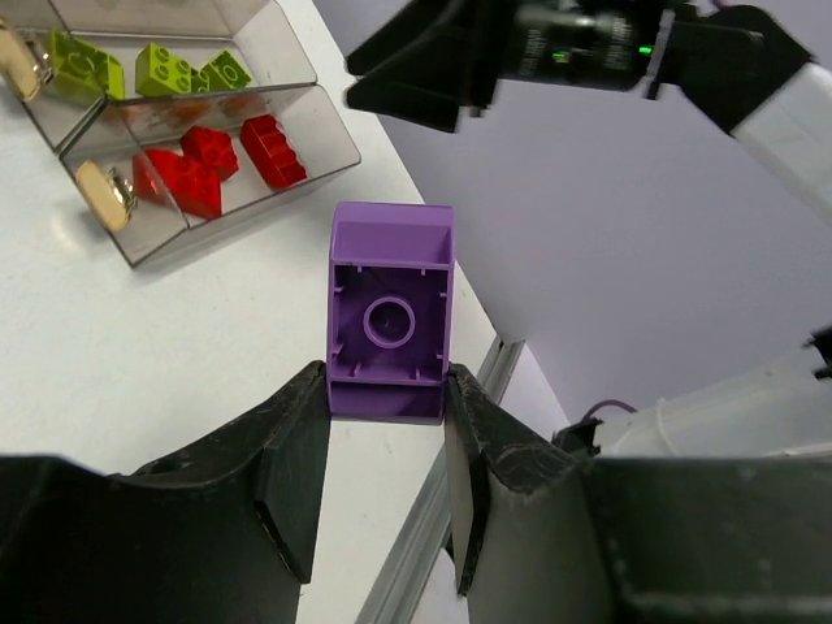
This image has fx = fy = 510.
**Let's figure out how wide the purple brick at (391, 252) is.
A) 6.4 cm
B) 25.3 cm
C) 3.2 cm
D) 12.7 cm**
C) 3.2 cm

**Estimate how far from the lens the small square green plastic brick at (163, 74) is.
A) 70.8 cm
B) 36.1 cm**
B) 36.1 cm

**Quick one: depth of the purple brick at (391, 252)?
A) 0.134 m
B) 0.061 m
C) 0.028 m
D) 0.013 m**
A) 0.134 m

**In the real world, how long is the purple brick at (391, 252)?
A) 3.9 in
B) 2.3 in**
B) 2.3 in

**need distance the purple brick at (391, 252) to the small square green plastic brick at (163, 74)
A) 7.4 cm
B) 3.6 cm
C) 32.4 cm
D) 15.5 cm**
C) 32.4 cm

